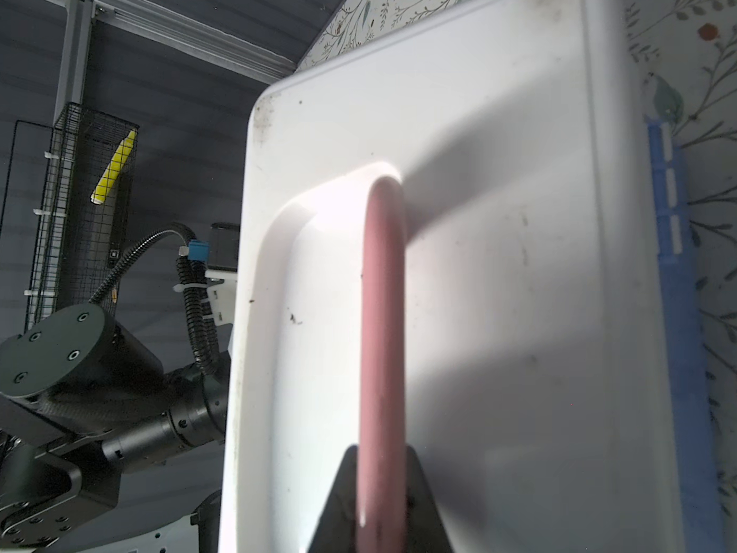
Which is at less depth: pixel x=628, y=239 or pixel x=346, y=255?
(1) pixel x=628, y=239 (2) pixel x=346, y=255
(1) pixel x=628, y=239

Which is at less depth: pixel x=208, y=307 or the lid at x=524, y=282?
(1) the lid at x=524, y=282 (2) pixel x=208, y=307
(1) the lid at x=524, y=282

Which is at less depth: the handle at x=381, y=310 or pixel x=34, y=285?
(1) the handle at x=381, y=310 (2) pixel x=34, y=285
(1) the handle at x=381, y=310

Which is at less depth: pixel x=231, y=278 or pixel x=556, y=224?
(1) pixel x=556, y=224 (2) pixel x=231, y=278
(1) pixel x=556, y=224

How far does the camera sit from pixel x=58, y=301?
(1) 126.3 cm (2) 62.0 cm
(2) 62.0 cm

